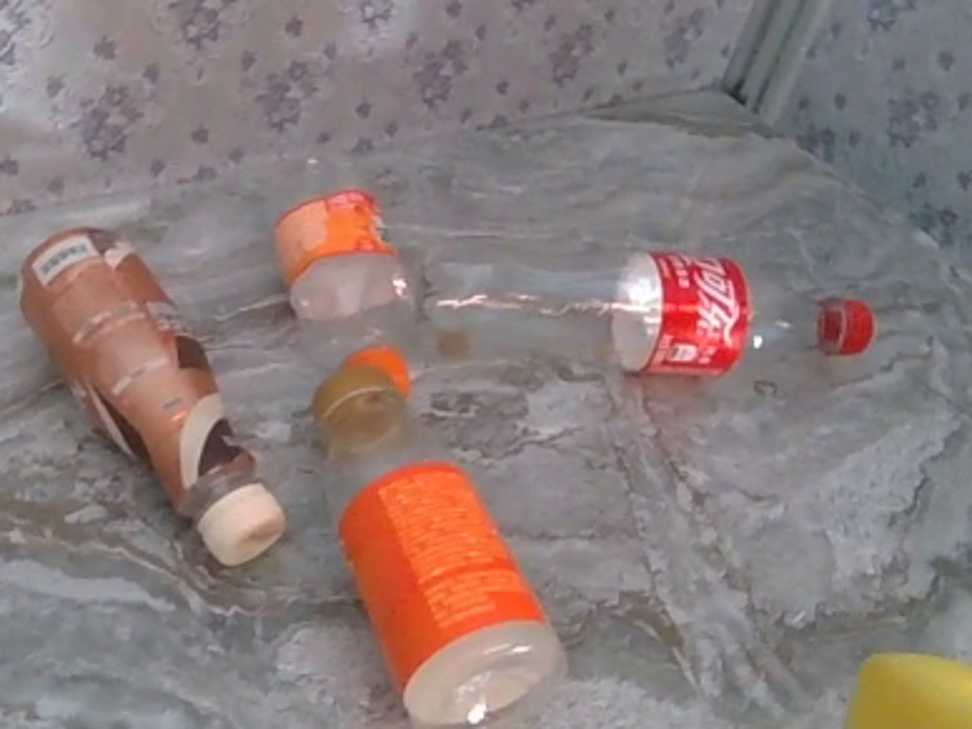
**Question:** If someone meant to list the brown bottle at pixel (96, 304) and the orange bottle at pixel (469, 640) from right to left but mistakenly went left to right, which would they name first, the orange bottle at pixel (469, 640) or the brown bottle at pixel (96, 304)?
(1) the orange bottle (2) the brown bottle
**Answer:** (2)

**Question:** Moving rightward in the image from the brown bottle at pixel (96, 304), is the gripper heading away from or toward the orange bottle at pixel (469, 640)?
(1) away from (2) toward
**Answer:** (2)

**Question:** Pushing a blind up over this picture from the bottom, which disappears first: the brown bottle at pixel (96, 304) or the orange bottle at pixel (469, 640)?
(1) the brown bottle (2) the orange bottle
**Answer:** (2)

**Question:** Rotate this image 180 degrees: would the brown bottle at pixel (96, 304) then appear higher than the orange bottle at pixel (469, 640)?
(1) no (2) yes
**Answer:** (1)

